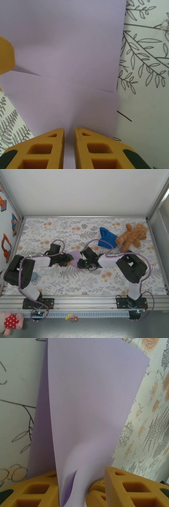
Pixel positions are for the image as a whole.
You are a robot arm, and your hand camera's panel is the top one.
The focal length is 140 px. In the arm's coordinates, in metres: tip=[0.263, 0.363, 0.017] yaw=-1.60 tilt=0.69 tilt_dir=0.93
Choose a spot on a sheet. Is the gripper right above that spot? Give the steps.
Sheet: pixel (61, 53)
Where the gripper would land: (69, 134)
Offset right in the image ≈ -0.006 m
Offset up in the image ≈ 0.055 m
Image right, in the arm's axes = (cos(yaw), sin(yaw)) = (cos(-1.60), sin(-1.60)) = (-0.029, -1.000)
Image up, in the arm's axes = (-sin(yaw), cos(yaw)) = (1.000, -0.029)
Move = offset right × image right + offset up × image up = -0.006 × (-0.029, -1.000) + 0.055 × (1.000, -0.029) = (0.055, 0.004) m
New position = tip + move = (0.263, 0.363) + (0.055, 0.004) = (0.318, 0.367) m
Length of the move = √(0.055² + 0.004²) = 0.055 m
Lined up (within 0.02 m)? 0.055 ≥ 0.02, so no
